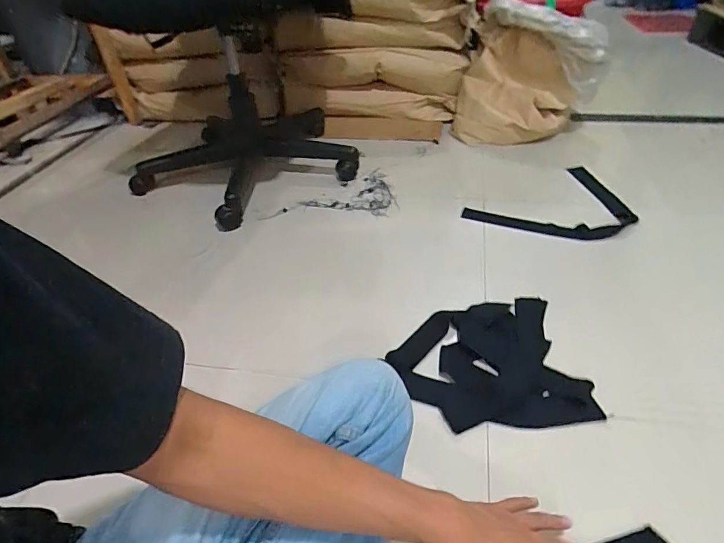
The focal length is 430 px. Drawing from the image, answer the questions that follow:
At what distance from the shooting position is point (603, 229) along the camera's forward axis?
926 millimetres

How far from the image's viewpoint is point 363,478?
37.8cm

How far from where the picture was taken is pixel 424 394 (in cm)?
65.5

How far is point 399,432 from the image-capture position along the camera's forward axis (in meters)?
0.463

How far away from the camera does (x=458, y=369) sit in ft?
2.226

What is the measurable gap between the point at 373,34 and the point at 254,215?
0.744 meters

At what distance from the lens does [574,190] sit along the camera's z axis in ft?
3.521

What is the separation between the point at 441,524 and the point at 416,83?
4.573ft

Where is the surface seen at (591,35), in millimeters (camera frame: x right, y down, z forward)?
(567, -581, 1043)

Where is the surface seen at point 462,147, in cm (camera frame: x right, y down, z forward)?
(31.3, -38.3, 131.6)

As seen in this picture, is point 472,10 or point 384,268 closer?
point 384,268

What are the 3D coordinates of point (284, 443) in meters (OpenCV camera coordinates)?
(-0.064, 0.142, 0.361)

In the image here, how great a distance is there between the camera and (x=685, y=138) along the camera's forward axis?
125.8 cm

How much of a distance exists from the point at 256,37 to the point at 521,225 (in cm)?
106.4

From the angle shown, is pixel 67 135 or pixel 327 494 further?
pixel 67 135

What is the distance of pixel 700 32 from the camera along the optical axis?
1.866m

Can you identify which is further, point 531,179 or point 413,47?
point 413,47

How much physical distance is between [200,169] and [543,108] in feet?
3.197

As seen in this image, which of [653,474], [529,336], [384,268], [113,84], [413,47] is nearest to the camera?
[653,474]

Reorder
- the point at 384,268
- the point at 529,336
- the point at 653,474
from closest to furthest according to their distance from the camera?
the point at 653,474 → the point at 529,336 → the point at 384,268

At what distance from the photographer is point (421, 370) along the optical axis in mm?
683

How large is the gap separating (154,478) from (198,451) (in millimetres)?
33

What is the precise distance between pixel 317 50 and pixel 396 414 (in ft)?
4.768
